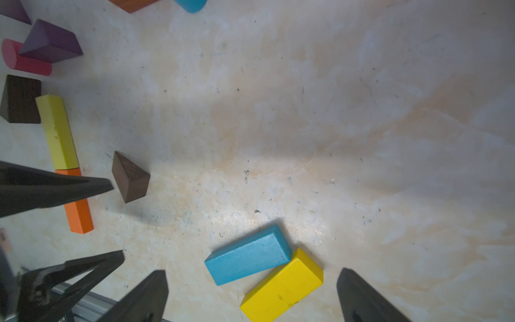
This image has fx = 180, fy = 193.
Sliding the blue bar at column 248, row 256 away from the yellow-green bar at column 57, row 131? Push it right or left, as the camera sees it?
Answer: Right
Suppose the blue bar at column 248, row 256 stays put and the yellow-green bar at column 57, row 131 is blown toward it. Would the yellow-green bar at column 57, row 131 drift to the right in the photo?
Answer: Yes
